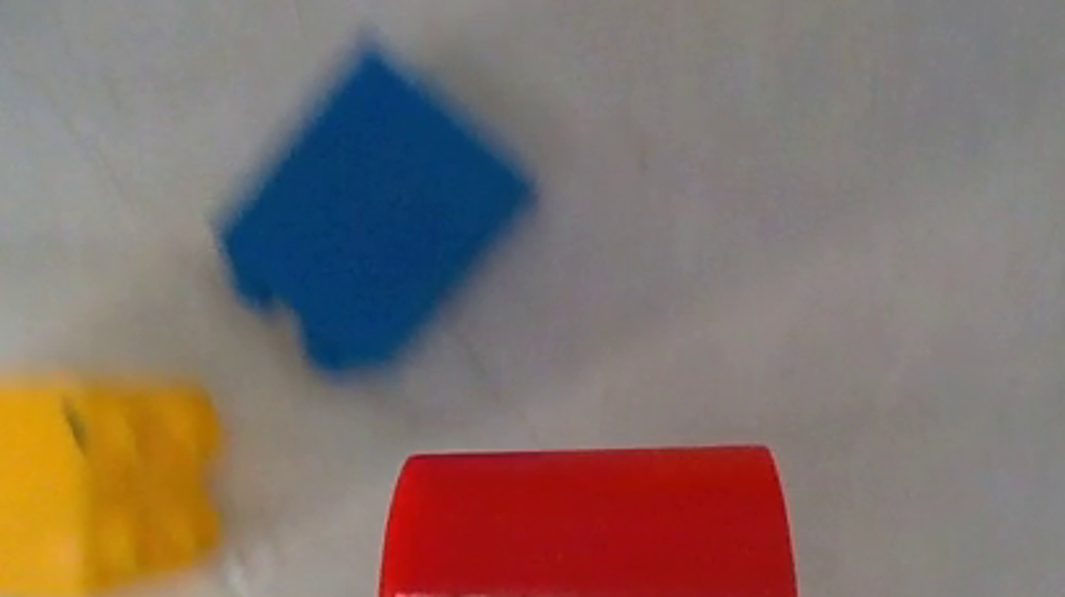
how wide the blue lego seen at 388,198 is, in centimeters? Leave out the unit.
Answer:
3.8
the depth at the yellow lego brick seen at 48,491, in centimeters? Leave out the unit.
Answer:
13.9
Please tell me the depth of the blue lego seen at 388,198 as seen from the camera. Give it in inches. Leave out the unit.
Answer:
5.8
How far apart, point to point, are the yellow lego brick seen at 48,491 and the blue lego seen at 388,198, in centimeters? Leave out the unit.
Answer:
6.2
